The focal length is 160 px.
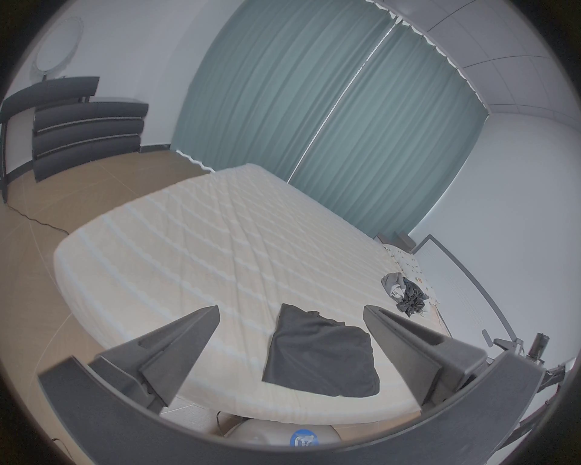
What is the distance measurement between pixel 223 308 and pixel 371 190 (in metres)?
1.848

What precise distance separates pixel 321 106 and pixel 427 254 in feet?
6.343

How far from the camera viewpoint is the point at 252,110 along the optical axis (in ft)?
4.550

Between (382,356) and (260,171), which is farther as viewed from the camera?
(260,171)

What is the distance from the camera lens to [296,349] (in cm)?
29.8

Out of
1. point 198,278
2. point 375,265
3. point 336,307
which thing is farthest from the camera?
point 375,265

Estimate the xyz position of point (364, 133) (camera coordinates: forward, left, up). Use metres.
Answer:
(1.373, -0.769, 1.031)

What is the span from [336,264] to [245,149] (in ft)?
5.174

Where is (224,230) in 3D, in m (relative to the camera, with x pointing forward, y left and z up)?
(0.489, 0.212, 0.009)

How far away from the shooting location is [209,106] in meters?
1.364

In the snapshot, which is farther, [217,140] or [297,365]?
[217,140]

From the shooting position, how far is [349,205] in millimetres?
1776

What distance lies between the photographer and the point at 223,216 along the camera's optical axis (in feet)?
1.776

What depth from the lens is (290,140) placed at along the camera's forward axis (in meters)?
1.518

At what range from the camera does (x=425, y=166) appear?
54.45 inches

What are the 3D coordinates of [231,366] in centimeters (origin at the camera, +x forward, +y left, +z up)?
(21.9, 10.6, -24.1)

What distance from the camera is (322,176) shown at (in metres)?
1.663

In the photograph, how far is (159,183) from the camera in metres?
1.063

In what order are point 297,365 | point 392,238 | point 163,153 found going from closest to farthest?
1. point 297,365
2. point 163,153
3. point 392,238

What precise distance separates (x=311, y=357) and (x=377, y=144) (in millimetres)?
1865

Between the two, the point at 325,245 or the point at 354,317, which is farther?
the point at 325,245

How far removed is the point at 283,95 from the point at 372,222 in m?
1.775

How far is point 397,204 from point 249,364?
6.850ft
